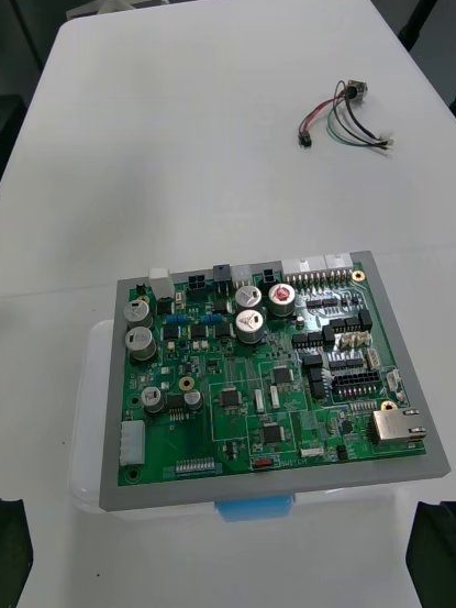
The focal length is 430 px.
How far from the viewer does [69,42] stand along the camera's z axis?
0.976 m

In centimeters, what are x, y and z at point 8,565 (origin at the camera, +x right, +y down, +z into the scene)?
(-4.7, 5.6, 9.1)

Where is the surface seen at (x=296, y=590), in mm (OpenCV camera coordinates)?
(52, 217, 324)

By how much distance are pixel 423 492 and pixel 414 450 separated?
0.155m

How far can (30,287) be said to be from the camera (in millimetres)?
529

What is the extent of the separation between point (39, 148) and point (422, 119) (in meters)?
0.622

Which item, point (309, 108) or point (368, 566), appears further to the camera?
point (309, 108)

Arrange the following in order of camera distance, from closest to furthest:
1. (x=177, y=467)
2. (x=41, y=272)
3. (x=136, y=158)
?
(x=177, y=467) → (x=41, y=272) → (x=136, y=158)

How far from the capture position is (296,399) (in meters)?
0.259

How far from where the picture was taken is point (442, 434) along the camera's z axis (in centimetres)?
38.2

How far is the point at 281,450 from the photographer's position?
0.242 meters

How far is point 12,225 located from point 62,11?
10.950ft

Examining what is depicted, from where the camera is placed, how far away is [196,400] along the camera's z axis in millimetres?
253

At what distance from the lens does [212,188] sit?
613mm

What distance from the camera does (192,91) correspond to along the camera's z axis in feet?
2.566

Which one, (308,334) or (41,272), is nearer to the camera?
(308,334)

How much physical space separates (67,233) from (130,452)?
0.418 meters

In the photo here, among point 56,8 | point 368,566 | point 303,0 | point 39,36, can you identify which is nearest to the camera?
point 368,566

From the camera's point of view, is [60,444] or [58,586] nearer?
[58,586]

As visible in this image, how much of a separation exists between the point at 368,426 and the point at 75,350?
0.333m

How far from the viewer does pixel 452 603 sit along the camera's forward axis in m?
0.083

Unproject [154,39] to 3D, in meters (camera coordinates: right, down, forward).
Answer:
(-0.162, -0.583, 0.941)

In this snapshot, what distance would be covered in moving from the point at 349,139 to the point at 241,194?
7.94 inches
